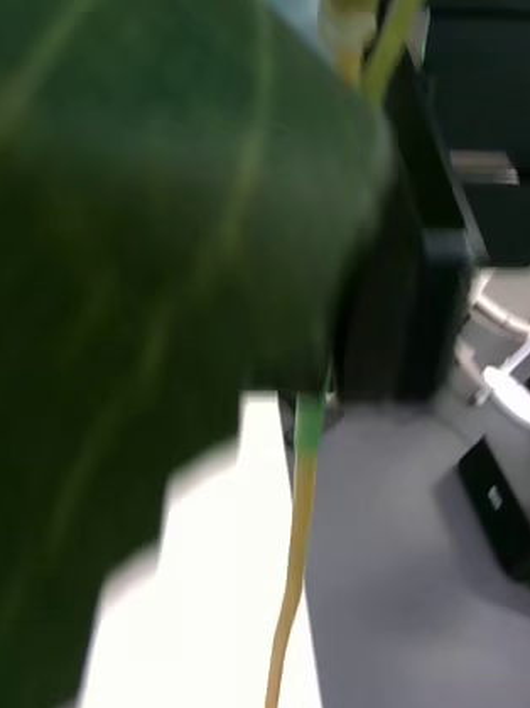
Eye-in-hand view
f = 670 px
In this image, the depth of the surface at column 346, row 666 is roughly 1.6 metres.
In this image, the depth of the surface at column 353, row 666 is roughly 1.6 metres.
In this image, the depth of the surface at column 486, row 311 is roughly 3.2 metres.
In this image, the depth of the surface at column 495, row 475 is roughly 2.5 metres.
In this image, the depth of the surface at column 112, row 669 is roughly 0.4 metres.
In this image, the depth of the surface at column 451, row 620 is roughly 1.9 metres.
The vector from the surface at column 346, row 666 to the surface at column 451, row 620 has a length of 0.5 metres.
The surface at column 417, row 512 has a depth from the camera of 2.3 metres.
